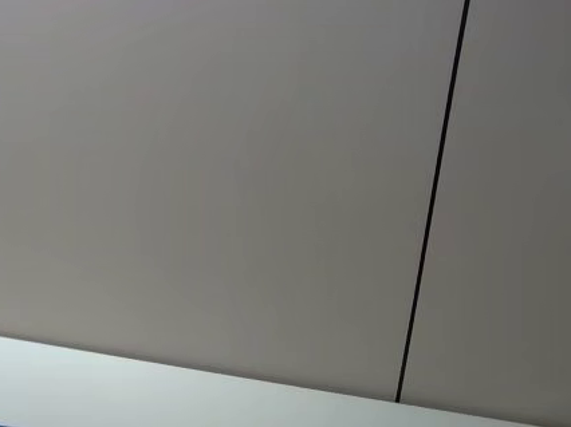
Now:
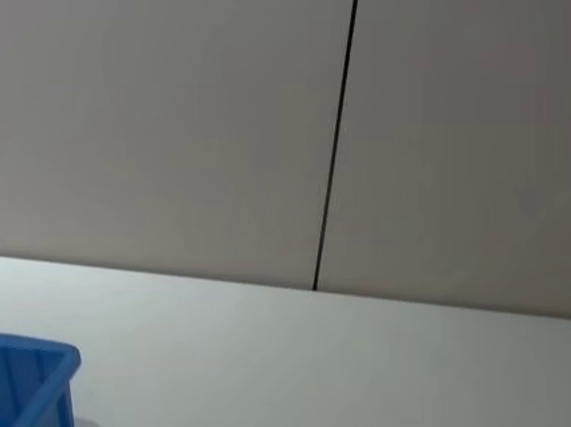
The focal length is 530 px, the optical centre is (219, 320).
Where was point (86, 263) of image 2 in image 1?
[170, 362]
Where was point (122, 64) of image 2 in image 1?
[218, 186]
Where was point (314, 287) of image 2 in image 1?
[397, 398]
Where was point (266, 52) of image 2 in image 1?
[354, 178]
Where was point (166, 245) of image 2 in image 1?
[249, 350]
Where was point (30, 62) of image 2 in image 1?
[135, 183]
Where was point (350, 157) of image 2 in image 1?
[436, 274]
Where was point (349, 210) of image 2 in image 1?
[434, 325]
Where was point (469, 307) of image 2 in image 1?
out of view
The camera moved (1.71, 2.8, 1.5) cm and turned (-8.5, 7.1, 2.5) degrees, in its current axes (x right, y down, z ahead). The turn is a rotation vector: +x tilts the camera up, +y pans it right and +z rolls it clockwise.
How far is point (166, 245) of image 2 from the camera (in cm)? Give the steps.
Same point in image 1: (249, 350)
Lens distortion: small
Without the rotation = (249, 350) rotated by (8.5, -7.1, -2.5) degrees = (183, 271)
Parallax in y = 271 − 245 = 26 px
Pixels from centre = 271 − 320 = -49 px
Depth = (focal length × move down − pixels from centre × move ahead) / parallax = (530 × 2.8 − (-49) × 1.5) / 26 = (1484 − (-73.5)) / 26 = 1557.5 / 26 = 59.9 cm
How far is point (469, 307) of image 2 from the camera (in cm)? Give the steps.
Same point in image 1: out of view, so can't triangulate
Estimated depth ≈ 56.1 cm
